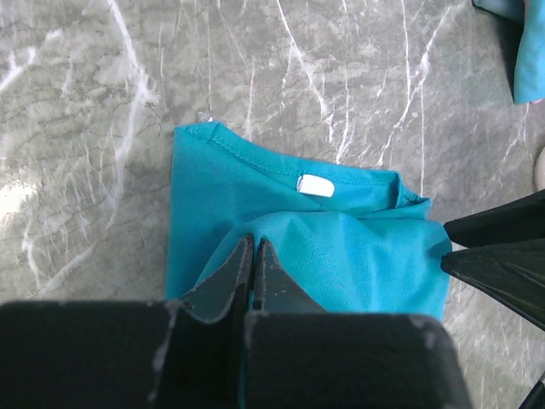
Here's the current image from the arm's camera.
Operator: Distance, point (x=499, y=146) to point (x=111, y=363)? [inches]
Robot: Around 18.4 in, point to point.
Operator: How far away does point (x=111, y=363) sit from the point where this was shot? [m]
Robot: It's about 0.030 m away.
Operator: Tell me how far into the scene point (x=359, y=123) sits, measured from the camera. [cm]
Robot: Depth: 26.8 cm.
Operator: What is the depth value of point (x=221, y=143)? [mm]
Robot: Point (x=221, y=143) sits about 201 mm away.
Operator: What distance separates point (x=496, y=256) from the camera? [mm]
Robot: About 204 mm.
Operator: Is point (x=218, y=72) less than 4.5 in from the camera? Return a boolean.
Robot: false
